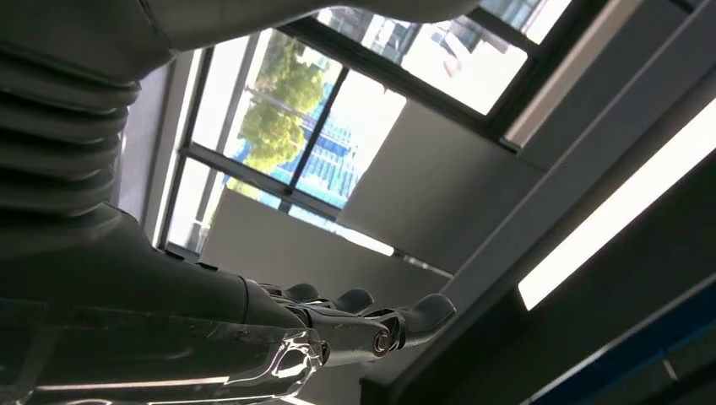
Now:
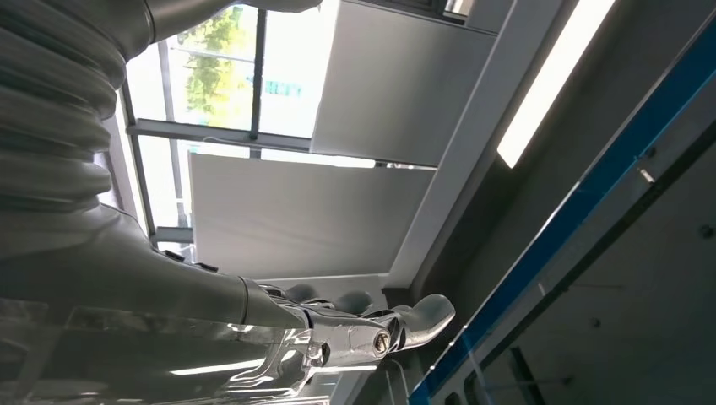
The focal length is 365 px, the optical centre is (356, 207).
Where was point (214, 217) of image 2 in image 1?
[225, 252]
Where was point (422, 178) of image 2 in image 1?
[434, 281]
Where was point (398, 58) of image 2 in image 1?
[445, 165]
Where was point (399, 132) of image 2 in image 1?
[426, 231]
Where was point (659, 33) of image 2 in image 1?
[705, 226]
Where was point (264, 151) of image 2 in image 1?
[294, 207]
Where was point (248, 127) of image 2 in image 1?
[287, 181]
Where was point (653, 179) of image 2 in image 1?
[676, 377]
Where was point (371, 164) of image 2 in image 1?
[390, 251]
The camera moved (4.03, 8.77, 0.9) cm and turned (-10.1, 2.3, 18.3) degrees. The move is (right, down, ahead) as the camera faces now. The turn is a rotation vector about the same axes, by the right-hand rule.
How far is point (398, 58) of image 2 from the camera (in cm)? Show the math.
Match in image 1: (445, 165)
Lens distortion: small
Without the rotation = (445, 165) rotated by (10.1, -2.3, -18.3) degrees = (405, 75)
Parallax in y = 75 - 58 = 17 px
Pixels from centre = 75 - 207 = -132 px
Depth = (focal length × move down - pixels from centre × move ahead) / parallax = (365 × 8.77 - (-132) × 0.9) / 17 = (3201.05 - (-118.8)) / 17 = 3319.85 / 17 = 195.3 cm
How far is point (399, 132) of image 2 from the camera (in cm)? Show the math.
Match in image 1: (426, 231)
Lens distortion: small
Without the rotation = (426, 231) rotated by (10.1, -2.3, -18.3) degrees = (405, 147)
Parallax in y = 147 - 132 = 15 px
Pixels from centre = 147 - 207 = -60 px
Depth = (focal length × move down - pixels from centre × move ahead) / parallax = (365 × 8.77 - (-60) × 0.9) / 15 = (3201.05 - (-54)) / 15 = 3255.05 / 15 = 217.0 cm
